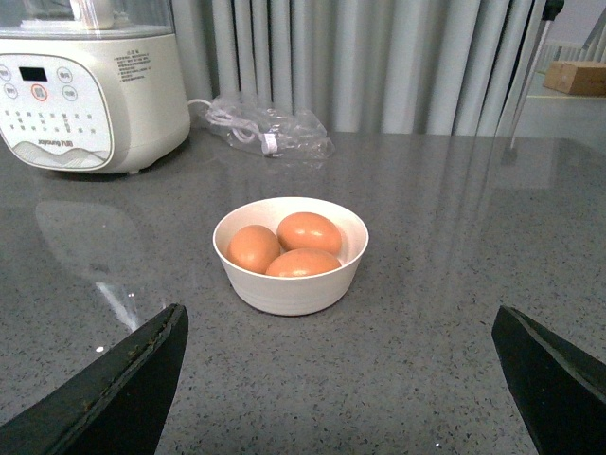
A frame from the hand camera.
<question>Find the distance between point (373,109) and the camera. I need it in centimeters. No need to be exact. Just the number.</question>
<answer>71</answer>
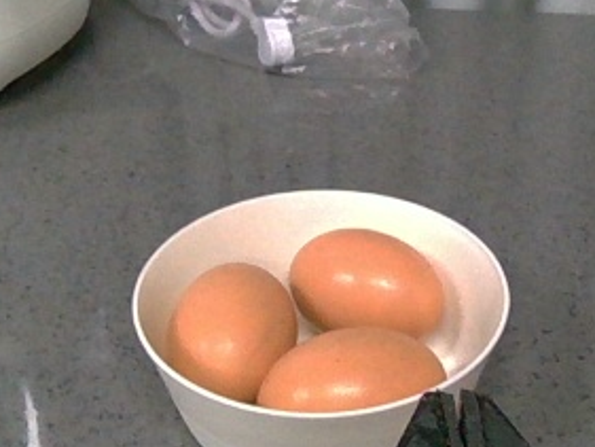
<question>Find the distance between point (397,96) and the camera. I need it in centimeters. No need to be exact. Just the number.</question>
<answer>52</answer>
